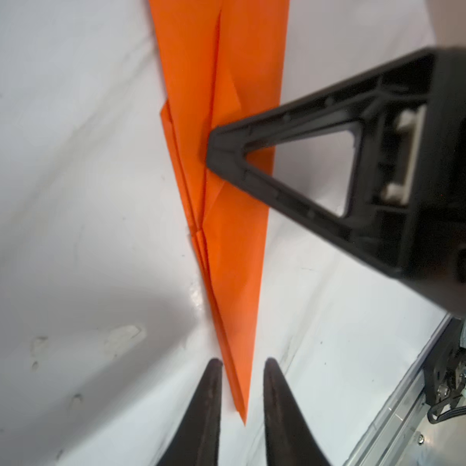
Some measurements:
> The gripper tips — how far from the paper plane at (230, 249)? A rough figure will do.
48 millimetres.
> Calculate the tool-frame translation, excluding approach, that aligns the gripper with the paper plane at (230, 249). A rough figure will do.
4 millimetres to the left, 26 millimetres up.
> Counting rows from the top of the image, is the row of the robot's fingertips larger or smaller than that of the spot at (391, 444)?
Smaller.
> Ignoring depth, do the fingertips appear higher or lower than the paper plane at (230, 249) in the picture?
Lower.
